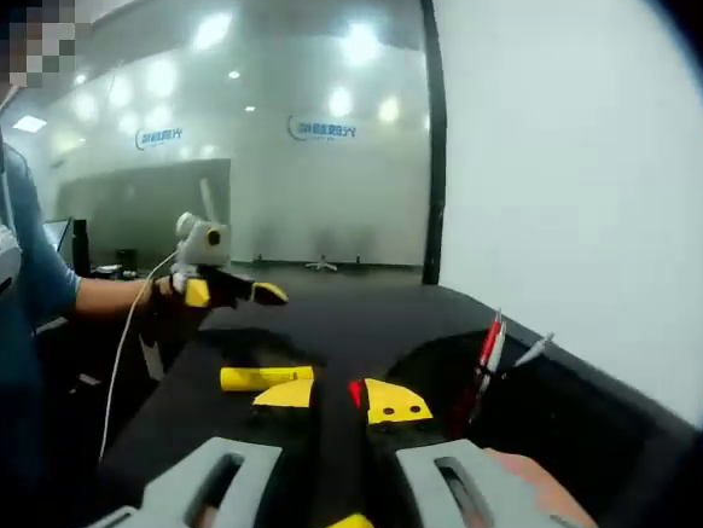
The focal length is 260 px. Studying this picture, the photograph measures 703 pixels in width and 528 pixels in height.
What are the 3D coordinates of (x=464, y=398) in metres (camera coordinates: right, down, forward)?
(0.116, 0.136, 0.216)

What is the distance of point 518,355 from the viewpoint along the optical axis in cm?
20.0

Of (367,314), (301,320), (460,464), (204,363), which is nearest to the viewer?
(460,464)

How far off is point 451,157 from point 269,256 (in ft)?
2.435

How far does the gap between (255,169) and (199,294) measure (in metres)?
0.703

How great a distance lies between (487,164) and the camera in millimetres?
627

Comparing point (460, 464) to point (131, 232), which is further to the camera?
point (131, 232)

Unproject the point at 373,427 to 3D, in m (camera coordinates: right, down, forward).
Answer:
(0.008, 0.053, 0.070)

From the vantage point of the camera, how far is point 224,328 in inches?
16.88

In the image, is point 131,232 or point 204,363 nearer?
point 204,363

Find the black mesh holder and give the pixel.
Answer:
(491, 396)

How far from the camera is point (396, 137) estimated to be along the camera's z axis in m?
0.847

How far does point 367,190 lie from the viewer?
0.870 metres

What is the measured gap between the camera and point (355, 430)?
220 millimetres

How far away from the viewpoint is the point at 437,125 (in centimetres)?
83.4

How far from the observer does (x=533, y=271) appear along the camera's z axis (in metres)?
0.480

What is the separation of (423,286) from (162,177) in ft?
3.459

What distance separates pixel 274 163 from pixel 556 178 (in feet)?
2.722
